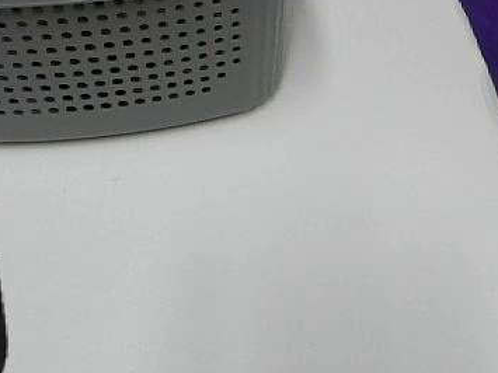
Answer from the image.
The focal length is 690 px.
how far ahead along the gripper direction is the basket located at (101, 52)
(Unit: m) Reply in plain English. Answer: The fingertips would draw level with the basket located at (101, 52) after a forward move of 0.272m.
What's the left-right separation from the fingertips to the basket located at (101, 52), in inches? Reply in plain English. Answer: Centering the tool tip on the basket located at (101, 52) calls for a sideways translation of 3.7in left.
